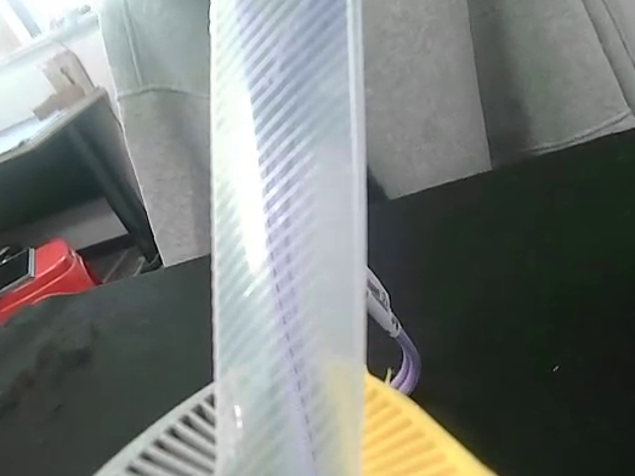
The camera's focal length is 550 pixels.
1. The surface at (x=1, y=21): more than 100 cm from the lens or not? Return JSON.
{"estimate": true}
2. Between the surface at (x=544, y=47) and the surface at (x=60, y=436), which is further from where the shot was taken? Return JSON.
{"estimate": "surface at (x=544, y=47)"}
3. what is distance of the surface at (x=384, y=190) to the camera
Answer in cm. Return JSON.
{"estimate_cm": 63.7}
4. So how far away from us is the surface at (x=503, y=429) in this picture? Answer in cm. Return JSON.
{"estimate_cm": 26.2}
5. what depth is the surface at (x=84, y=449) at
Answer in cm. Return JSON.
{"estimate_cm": 35.8}
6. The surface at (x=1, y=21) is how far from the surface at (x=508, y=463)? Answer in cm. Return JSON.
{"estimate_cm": 249.2}
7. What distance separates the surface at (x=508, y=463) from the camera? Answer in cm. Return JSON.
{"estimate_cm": 24.6}
